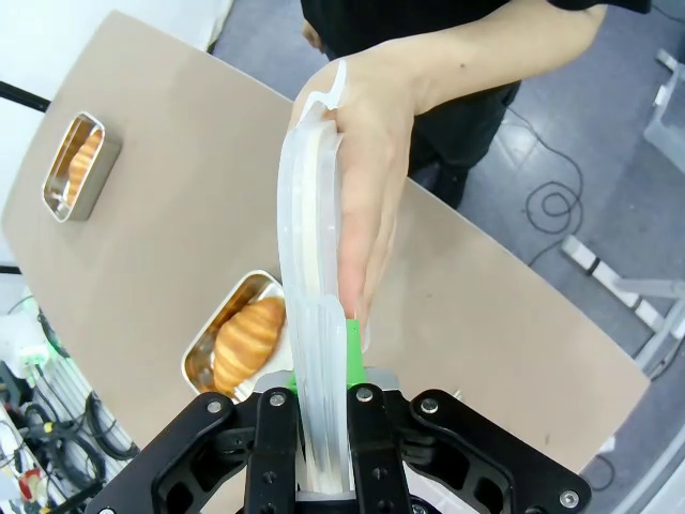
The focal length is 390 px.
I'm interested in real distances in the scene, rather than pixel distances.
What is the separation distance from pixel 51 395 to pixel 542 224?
1582 mm

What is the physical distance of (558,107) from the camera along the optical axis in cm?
119.2

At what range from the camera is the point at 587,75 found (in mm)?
1157

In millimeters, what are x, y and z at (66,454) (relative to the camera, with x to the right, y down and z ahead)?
(-743, 511, 767)

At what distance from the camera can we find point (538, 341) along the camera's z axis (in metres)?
0.410

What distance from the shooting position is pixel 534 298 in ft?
1.357

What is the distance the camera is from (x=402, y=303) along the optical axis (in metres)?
0.452

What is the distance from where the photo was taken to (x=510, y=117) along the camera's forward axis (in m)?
1.238

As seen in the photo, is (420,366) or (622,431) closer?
(420,366)

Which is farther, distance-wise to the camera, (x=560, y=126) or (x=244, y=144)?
(x=560, y=126)

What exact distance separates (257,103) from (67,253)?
0.461 meters

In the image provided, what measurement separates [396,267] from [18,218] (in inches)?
33.48

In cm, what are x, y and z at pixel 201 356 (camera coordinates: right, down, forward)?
(-19.4, 12.6, 50.2)

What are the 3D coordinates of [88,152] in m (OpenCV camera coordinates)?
(-0.442, -0.194, 0.556)

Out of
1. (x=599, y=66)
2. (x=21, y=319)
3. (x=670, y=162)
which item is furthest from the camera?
(x=599, y=66)

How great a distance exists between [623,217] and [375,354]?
3.937 feet

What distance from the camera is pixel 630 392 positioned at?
1.224ft

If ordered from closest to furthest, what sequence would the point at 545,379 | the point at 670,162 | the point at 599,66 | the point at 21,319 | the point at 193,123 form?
the point at 545,379
the point at 193,123
the point at 21,319
the point at 670,162
the point at 599,66

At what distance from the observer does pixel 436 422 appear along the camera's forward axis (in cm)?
9.5

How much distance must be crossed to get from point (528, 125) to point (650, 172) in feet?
1.706

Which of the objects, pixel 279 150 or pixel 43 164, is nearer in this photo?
pixel 279 150

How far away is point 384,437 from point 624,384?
456mm

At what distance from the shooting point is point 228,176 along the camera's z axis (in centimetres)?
51.9
